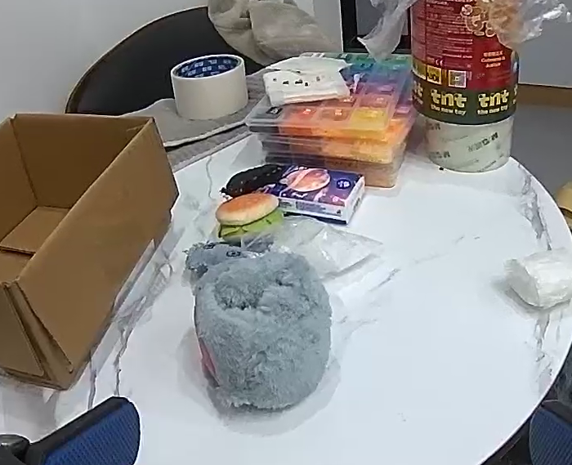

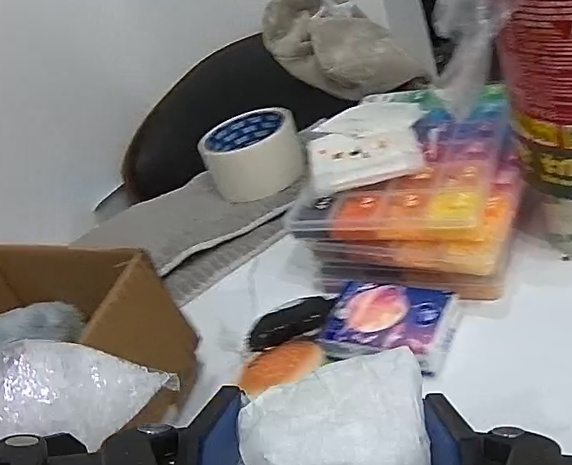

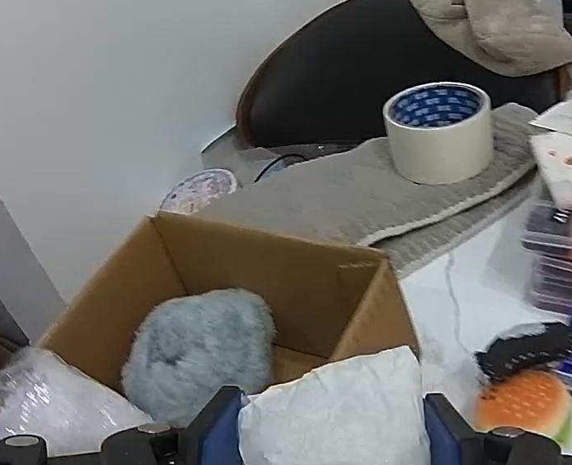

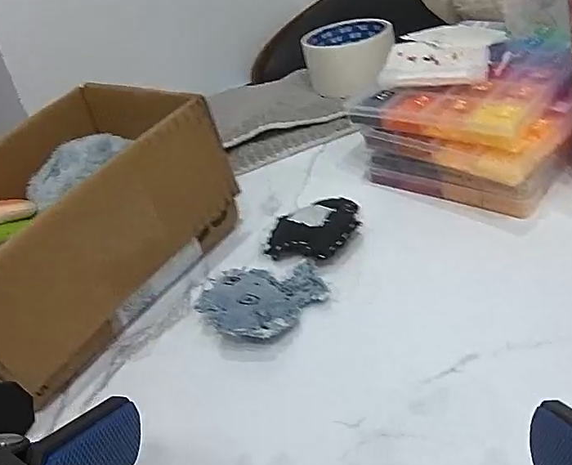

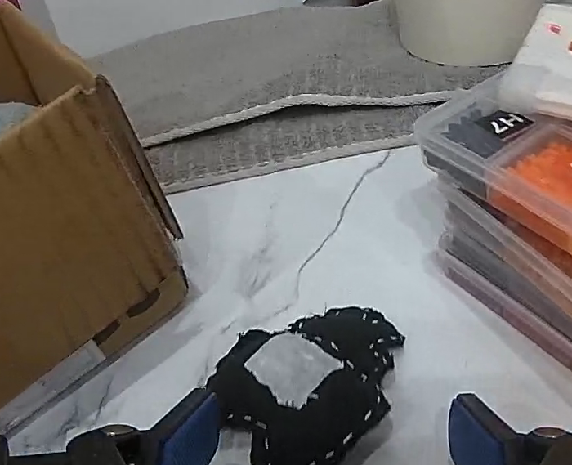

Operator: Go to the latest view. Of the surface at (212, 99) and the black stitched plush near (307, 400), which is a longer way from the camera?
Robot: Probably the surface at (212, 99).
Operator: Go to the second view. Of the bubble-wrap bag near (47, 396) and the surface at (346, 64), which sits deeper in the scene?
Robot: That's the surface at (346, 64).
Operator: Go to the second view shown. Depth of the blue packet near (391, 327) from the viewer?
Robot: The blue packet near (391, 327) sits about 33.8 centimetres away.
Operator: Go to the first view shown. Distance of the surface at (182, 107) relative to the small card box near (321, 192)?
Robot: 25.6 centimetres
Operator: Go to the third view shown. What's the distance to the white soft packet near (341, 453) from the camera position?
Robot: Its depth is about 11.8 centimetres.
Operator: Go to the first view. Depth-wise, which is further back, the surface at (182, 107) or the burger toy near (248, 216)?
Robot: The surface at (182, 107), I'd say.
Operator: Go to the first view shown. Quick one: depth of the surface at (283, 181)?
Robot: Approximately 51.7 centimetres.
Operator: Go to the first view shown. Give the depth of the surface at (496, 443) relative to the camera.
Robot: Around 30.9 centimetres.
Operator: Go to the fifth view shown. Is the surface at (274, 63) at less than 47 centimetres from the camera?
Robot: Yes
